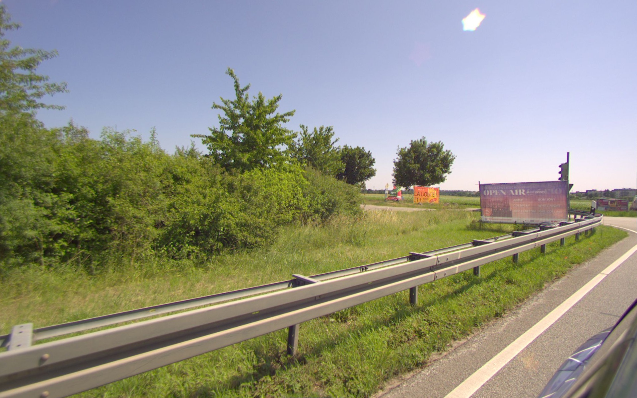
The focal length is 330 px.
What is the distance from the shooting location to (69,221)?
641cm

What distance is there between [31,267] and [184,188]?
332cm

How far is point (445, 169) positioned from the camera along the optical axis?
5653 centimetres

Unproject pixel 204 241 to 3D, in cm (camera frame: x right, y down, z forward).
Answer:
(-246, 99, 737)

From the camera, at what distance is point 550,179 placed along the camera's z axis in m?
13.6

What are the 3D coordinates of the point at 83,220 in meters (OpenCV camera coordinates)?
(-4.47, 0.47, 6.40)

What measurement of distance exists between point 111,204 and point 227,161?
6343 millimetres

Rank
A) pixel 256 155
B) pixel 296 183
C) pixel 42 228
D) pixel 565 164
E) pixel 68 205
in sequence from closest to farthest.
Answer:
1. pixel 42 228
2. pixel 68 205
3. pixel 256 155
4. pixel 296 183
5. pixel 565 164

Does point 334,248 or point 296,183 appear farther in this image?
point 296,183

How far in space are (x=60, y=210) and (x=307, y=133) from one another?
17167 mm

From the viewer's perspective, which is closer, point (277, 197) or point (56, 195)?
point (56, 195)

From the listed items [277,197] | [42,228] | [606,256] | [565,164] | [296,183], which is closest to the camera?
[42,228]

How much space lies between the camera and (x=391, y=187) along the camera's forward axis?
50.4 metres

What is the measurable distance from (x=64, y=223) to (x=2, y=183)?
1149mm

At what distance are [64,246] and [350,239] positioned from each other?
780 cm

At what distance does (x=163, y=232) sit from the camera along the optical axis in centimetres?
708

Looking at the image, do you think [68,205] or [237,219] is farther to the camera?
[237,219]

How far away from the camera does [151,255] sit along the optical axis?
23.9 ft

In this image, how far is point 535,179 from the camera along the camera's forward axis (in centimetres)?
1402

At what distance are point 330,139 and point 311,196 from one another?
9.88 metres

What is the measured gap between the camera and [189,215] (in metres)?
6.95

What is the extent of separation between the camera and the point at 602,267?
22.7ft

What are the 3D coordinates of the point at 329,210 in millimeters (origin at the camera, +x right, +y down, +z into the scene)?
(675, 659, 14373)
